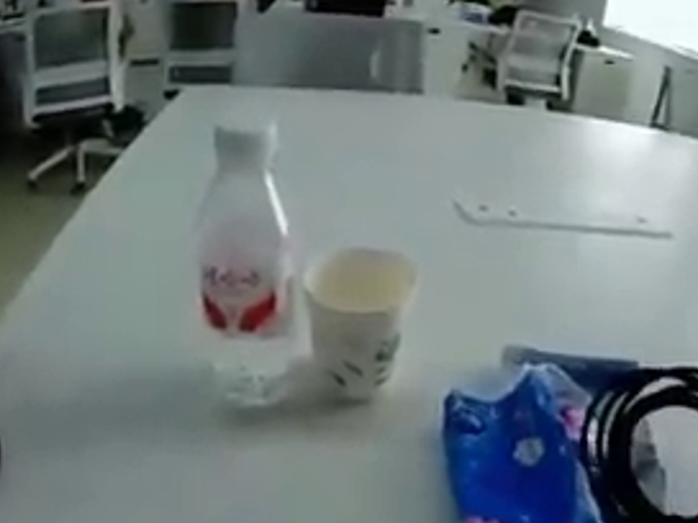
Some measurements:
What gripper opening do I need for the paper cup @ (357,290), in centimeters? About 5.2 centimeters, judging by the image.
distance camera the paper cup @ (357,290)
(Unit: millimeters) 333 millimeters, roughly.
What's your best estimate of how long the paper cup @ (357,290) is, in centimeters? Around 9.4 centimeters long.
